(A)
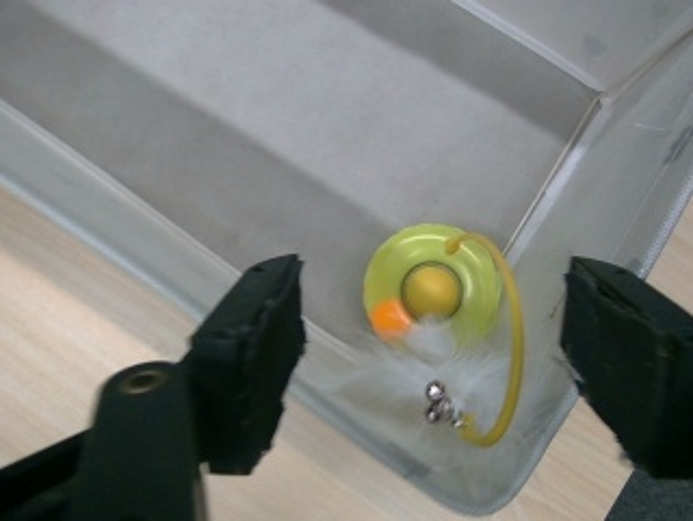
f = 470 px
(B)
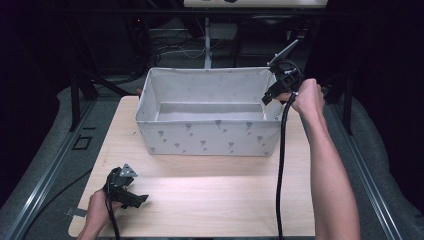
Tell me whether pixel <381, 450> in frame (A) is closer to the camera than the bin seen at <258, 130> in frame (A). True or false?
True.
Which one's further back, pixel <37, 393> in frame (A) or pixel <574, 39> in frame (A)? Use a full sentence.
As for pixel <37, 393> in frame (A) and pixel <574, 39> in frame (A), the farther away is pixel <37, 393> in frame (A).
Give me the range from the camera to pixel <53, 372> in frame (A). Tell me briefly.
Pixel <53, 372> in frame (A) is at a depth of 14.4 in.
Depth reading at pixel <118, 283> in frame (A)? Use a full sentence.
Relative to the camera, pixel <118, 283> in frame (A) sits at a depth of 14.5 in.
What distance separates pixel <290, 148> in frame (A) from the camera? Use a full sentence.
From the lens, pixel <290, 148> in frame (A) is about 14.2 in away.
